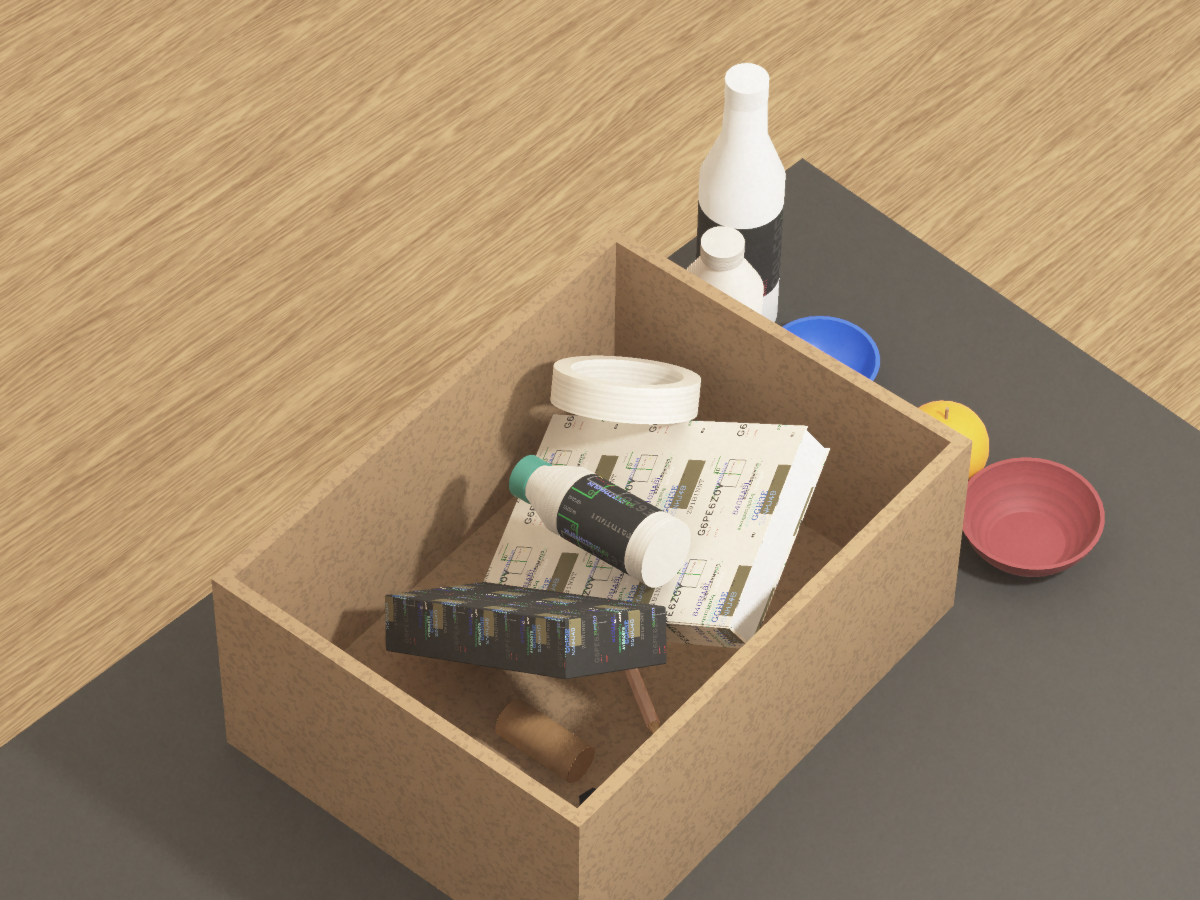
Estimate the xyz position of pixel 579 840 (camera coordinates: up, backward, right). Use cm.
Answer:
(-23.5, -251.5, -1.2)

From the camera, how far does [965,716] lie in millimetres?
2775

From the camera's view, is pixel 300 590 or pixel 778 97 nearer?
pixel 300 590

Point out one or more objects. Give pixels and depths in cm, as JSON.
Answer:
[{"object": "bottle", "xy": [603, 519], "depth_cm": 269.1}, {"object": "box", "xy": [526, 629], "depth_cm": 264.0}]

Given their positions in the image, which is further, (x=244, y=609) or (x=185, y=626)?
(x=185, y=626)

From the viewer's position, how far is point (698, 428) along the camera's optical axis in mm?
2766

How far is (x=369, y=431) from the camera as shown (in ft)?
13.56

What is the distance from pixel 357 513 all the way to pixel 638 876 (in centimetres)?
30.6

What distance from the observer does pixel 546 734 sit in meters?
2.72

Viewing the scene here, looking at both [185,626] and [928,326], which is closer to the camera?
[185,626]

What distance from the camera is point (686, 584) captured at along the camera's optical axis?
2.70m

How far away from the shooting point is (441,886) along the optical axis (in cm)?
267.5

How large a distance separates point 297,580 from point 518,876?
0.831 ft

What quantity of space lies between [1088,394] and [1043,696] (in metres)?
0.28

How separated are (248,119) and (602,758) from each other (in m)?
1.80

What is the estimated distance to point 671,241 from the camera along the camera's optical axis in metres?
4.31

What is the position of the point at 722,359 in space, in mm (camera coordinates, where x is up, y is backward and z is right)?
(61, -2823, 83)

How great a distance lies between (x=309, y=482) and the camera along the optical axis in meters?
4.09
